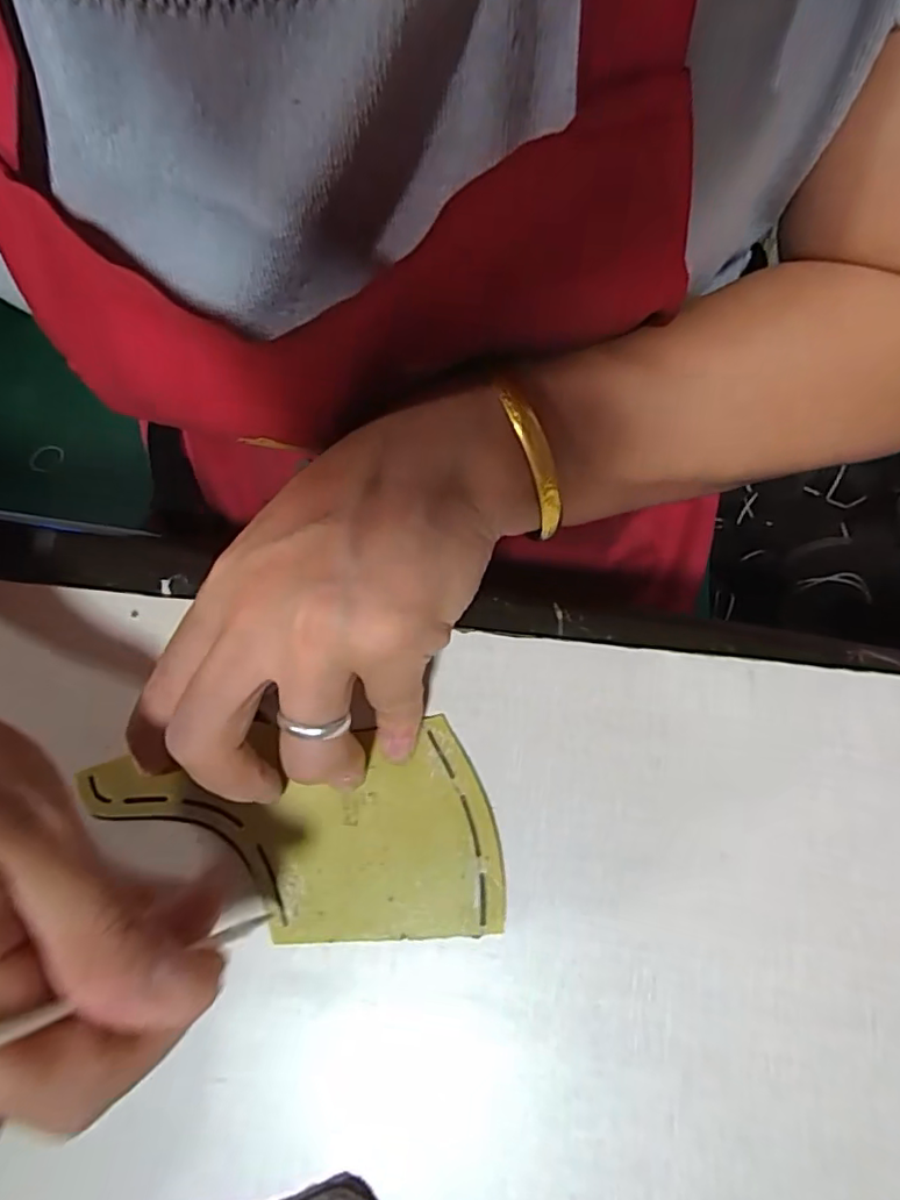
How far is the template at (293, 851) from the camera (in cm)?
22.7
